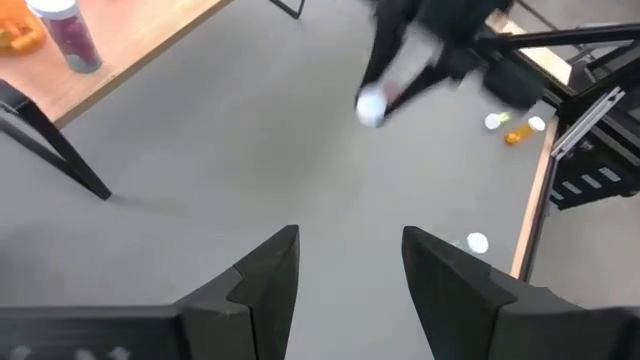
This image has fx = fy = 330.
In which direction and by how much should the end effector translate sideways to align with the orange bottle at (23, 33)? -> left by 23.3 centimeters
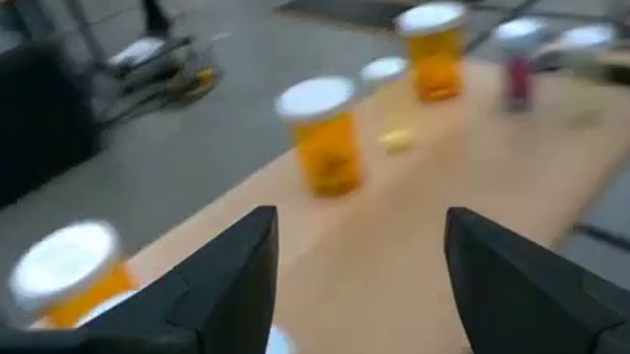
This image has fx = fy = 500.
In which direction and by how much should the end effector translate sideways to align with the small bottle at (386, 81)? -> right by 3.3 centimeters
